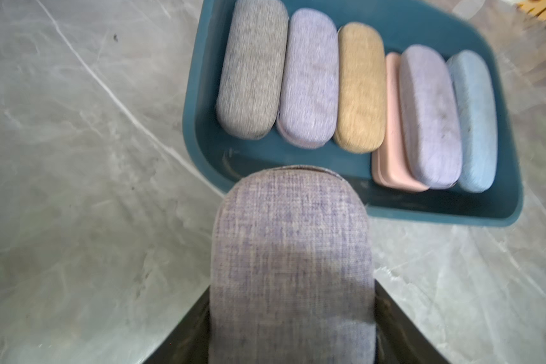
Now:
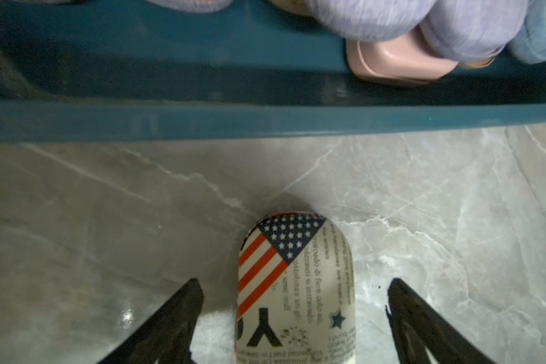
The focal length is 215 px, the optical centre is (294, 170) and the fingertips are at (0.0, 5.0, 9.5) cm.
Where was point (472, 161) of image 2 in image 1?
[445, 243]
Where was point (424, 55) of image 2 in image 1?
[412, 180]
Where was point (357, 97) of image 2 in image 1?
[375, 192]
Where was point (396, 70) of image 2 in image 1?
[398, 184]
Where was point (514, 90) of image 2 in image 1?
[465, 204]
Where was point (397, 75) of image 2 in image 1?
[398, 187]
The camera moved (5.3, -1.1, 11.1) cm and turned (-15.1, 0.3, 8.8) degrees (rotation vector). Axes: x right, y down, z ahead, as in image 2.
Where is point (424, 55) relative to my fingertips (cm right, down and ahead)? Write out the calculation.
Match in image 1: (412, 180)
Lens distortion: small, but non-square pixels can throw off triangulation
Estimated depth ~ 12.6 cm
Right of the camera ~ 7.7 cm
Down from the camera ~ -6.3 cm
Offset = (right, down, depth) - fingertips = (7.7, -6.3, 12.6) - (0.0, 5.0, 9.5) = (7.7, -11.3, 3.1) cm
If I closed now, would that point be between the fingertips? no
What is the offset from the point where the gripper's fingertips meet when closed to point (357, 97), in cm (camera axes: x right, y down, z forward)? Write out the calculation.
Match in image 1: (375, 192)
Lens distortion: small, but non-square pixels can throw off triangulation
Estimated depth ~ 14.6 cm
Right of the camera ~ 4.3 cm
Down from the camera ~ -4.7 cm
Offset = (right, down, depth) - fingertips = (4.3, -4.7, 14.6) - (0.0, 5.0, 9.5) = (4.3, -9.7, 5.1) cm
If I closed now, would that point be between the fingertips? no
